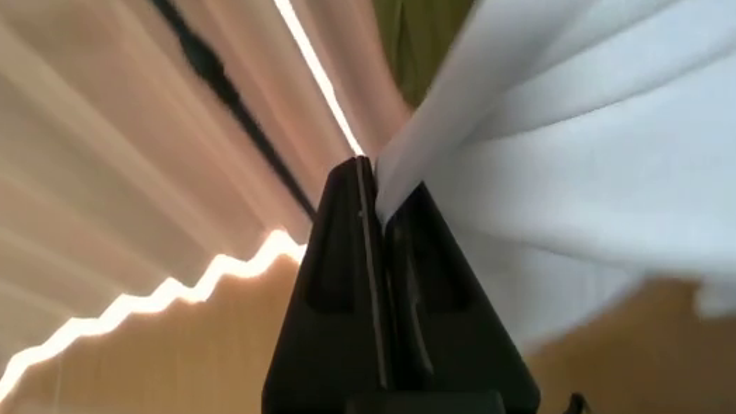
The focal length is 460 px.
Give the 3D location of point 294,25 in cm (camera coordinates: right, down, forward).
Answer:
(-11.8, -29.2, 71.4)

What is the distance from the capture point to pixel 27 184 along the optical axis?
0.79m

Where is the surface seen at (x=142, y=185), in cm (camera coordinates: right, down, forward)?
(-45.5, -4.3, 88.7)

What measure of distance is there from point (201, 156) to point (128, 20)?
29.8cm

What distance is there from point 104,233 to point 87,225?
0.144ft

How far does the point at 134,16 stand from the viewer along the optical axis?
0.63m

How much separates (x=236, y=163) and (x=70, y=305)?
0.64 m

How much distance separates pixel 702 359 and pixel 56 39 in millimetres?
1199

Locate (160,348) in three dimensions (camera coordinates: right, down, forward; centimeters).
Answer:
(-57.3, 39.3, 122.8)

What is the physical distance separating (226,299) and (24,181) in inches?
23.70

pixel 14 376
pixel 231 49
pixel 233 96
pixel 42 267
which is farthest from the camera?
pixel 14 376

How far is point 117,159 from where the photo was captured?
2.685 ft

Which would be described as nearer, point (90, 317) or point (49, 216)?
point (49, 216)

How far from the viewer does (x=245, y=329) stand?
118.8cm

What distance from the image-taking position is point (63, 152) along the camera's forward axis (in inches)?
30.22

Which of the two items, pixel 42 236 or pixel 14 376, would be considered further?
pixel 14 376

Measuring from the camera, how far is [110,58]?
0.67 m

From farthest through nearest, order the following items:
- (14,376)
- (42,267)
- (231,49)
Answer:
(14,376)
(42,267)
(231,49)

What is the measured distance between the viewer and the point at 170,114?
30.54 inches

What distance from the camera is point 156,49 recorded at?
2.235 ft

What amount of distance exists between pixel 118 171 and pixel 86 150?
0.244 ft

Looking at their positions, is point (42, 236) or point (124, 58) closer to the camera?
point (124, 58)

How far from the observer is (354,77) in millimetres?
822
